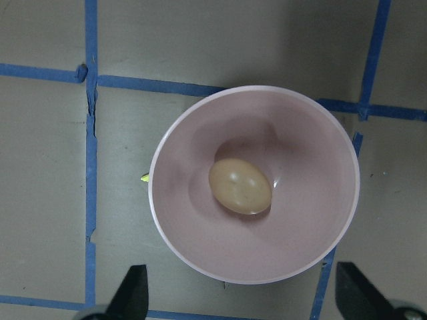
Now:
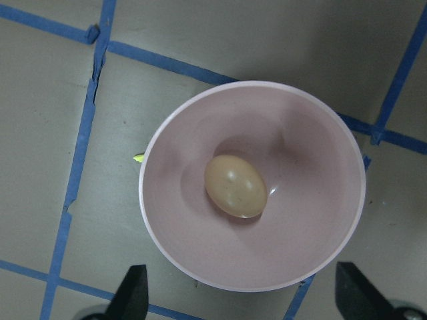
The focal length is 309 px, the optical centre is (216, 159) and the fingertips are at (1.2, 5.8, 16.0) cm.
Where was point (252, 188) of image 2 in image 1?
[255, 185]
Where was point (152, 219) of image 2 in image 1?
[168, 232]
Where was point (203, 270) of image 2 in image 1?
[225, 270]
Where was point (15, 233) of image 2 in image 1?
[47, 271]
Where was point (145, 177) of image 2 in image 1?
[153, 194]
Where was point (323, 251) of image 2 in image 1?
[333, 230]
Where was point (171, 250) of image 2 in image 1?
[191, 257]
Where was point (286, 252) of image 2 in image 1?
[299, 238]
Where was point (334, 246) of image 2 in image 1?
[342, 223]
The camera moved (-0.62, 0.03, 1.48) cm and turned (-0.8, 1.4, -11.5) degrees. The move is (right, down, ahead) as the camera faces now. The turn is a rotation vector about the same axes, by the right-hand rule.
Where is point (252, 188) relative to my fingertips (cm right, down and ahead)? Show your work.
Same point in image 1: (255, 185)
Lens distortion: small
Without the rotation = (255, 185) rotated by (0.8, -1.4, 11.5) degrees = (242, 187)
Disparity in x = 242 - 252 = -10 px
Pixels from centre = 242 - 216 = 26 px
Depth = (focal length * move right - pixels from centre * move ahead) / disparity = (309 * (-0.62) - 26 * 1.48) / (-10) = (-191.58 - 38.48) / (-10) = -230.06 / (-10) = 23.0 cm
Right of the camera = (x - centre x) * depth / focal length = (252 - 216) * 23.0 / 309 = 2.7 cm
Down from the camera = (y - centre y) * depth / focal length = (188 - 159) * 23.0 / 309 = 2.2 cm
Offset = (right, down, depth) - fingertips = (2.7, 2.2, 23.0) - (1.2, 5.8, 16.0) = (1.5, -3.6, 7.0) cm
Would closing now pinch that exact spot? no
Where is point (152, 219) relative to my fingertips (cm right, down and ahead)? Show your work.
Same point in image 1: (168, 232)
Lens distortion: small
Without the rotation = (168, 232) rotated by (0.8, -1.4, 11.5) degrees = (147, 216)
Disparity in x = 147 - 152 = -5 px, too small to triangulate
Estimated depth: about 20.9 cm
Right of the camera = (x - centre x) * depth / focal length = (152 - 216) * 20.9 / 309 = -4.3 cm
Down from the camera = (y - centre y) * depth / focal length = (219 - 159) * 20.9 / 309 = 4.1 cm
Offset = (right, down, depth) - fingertips = (-4.3, 4.1, 20.9) - (1.2, 5.8, 16.0) = (-5.5, -1.7, 4.9) cm
Would closing now pinch that exact spot? no
